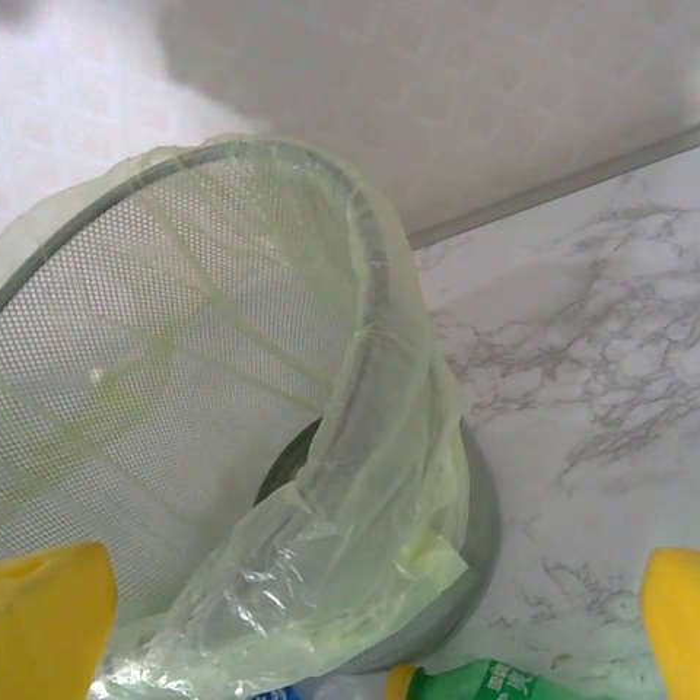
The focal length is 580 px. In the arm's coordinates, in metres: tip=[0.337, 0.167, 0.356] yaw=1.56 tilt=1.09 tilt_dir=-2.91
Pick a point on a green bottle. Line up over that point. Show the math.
Green bottle: at (480, 678)
Going straight down, the gripper lands: below the picture
Gap right in the picture ≈ -0.067 m
Gap up in the picture ≈ 0.012 m
Picture right, in the arm's axes = (cos(yaw), sin(yaw)) = (cos(1.56), sin(1.56)) = (0.011, 1.000)
Picture up, in the arm's axes = (-sin(yaw), cos(yaw)) = (-1.000, 0.011)
Move = gap right × picture right + gap up × picture up = -0.067 × (0.011, 1.000) + 0.012 × (-1.000, 0.011) = (-0.013, -0.067) m
New position = tip + move = (0.337, 0.167) + (-0.013, -0.067) = (0.324, 0.100) m
Distance to move = √((-0.013)² + (-0.067)²) = 0.068 m
Lined up already (within 0.02 m)? 0.068 ≥ 0.02, so no
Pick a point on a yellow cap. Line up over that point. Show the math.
Yellow cap: at (401, 674)
Going straight down, the gripper lands: below the picture
Gap right in the picture ≈ -0.119 m
Gap up in the picture ≈ 0.017 m
Picture right, in the arm's axes = (cos(yaw), sin(yaw)) = (cos(1.56), sin(1.56)) = (0.011, 1.000)
Picture up, in the arm's axes = (-sin(yaw), cos(yaw)) = (-1.000, 0.011)
Move = gap right × picture right + gap up × picture up = -0.119 × (0.011, 1.000) + 0.017 × (-1.000, 0.011) = (-0.018, -0.119) m
New position = tip + move = (0.337, 0.167) + (-0.018, -0.119) = (0.319, 0.048) m
Distance to move = √((-0.018)² + (-0.119)²) = 0.120 m
Lined up already (within 0.02 m)? 0.120 ≥ 0.02, so no
